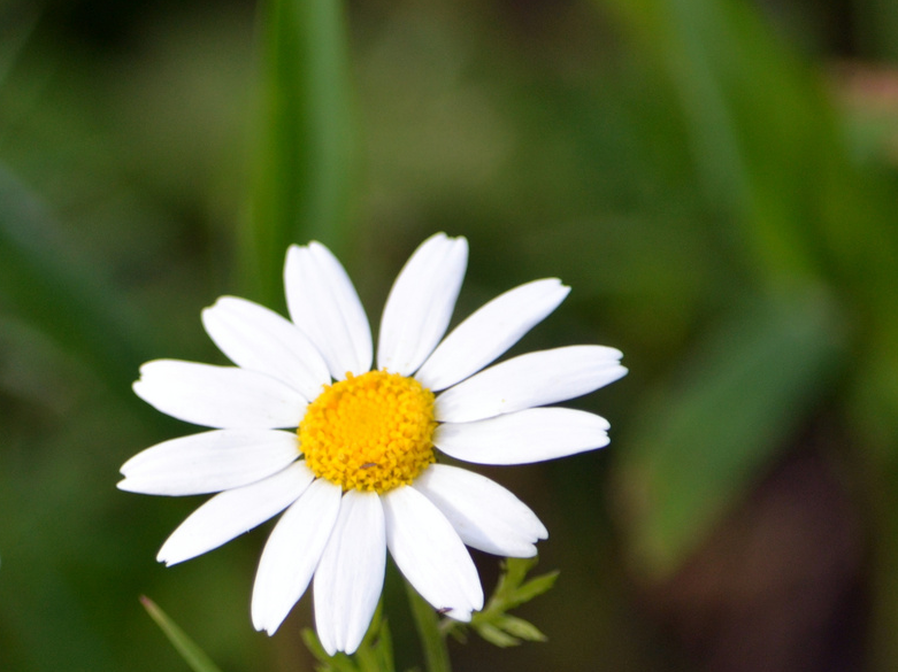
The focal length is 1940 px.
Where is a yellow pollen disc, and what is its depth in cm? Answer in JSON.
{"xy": [371, 431], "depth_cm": 11.8}
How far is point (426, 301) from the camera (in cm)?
12.4
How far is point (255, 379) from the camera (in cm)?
12.3
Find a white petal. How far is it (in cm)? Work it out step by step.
Position in the image: (531, 383)
Endpoints: (436, 408), (621, 358)
Apparent size = sqrt((621 - 436)^2 + (408 - 358)^2) = 192 px
Actual size: about 1.1 cm
Distance = focal length * actual size / apparent size = 1940 * 1.1 / 192 = 11.1 cm
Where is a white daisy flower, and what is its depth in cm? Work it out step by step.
Position in the image: (366, 437)
Endpoints: (123, 488), (619, 362)
Apparent size = sqrt((619 - 123)^2 + (488 - 362)^2) = 512 px
Actual size: about 3.1 cm
Distance = focal length * actual size / apparent size = 1940 * 3.1 / 512 = 11.7 cm
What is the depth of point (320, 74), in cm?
15.3
